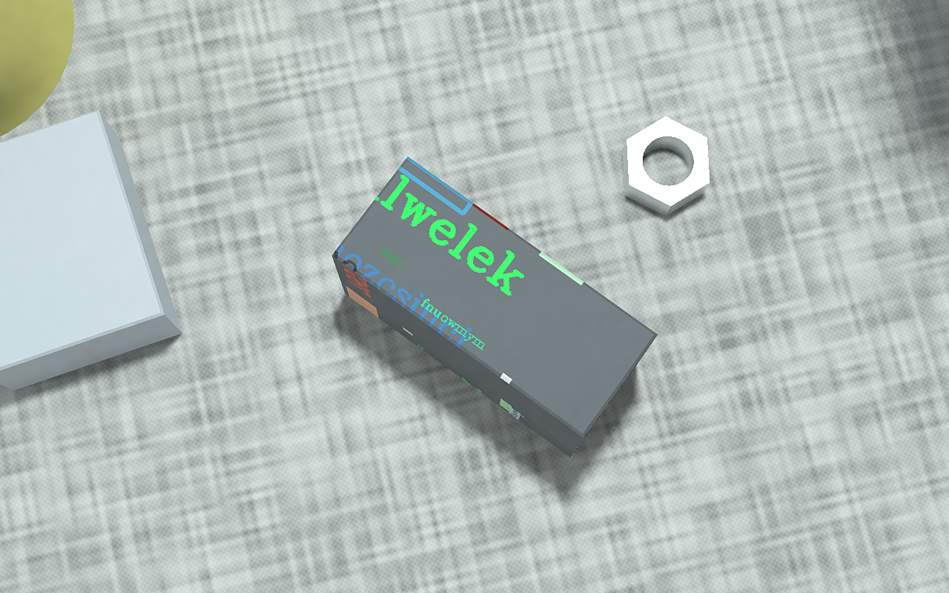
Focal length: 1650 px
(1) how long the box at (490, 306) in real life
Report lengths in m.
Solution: 0.089
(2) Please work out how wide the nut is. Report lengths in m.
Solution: 0.029
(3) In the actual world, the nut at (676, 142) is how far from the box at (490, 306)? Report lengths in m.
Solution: 0.100
